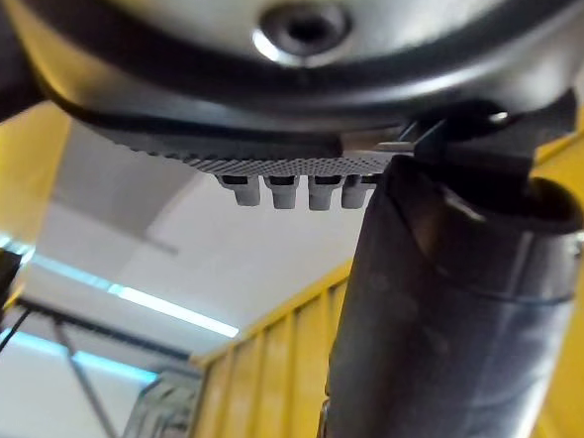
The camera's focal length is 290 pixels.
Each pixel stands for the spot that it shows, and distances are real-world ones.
The estimated distance from the spot at (91,53) to the spot at (355,327) is 6.6cm.
The straight-line distance between the spot at (550,229) and the spot at (60,22) is 7.5cm.
The estimated depth of the spot at (550,229) from the camera is 4.0cm.
The camera is separated from the spot at (60,22) by 4.4cm.
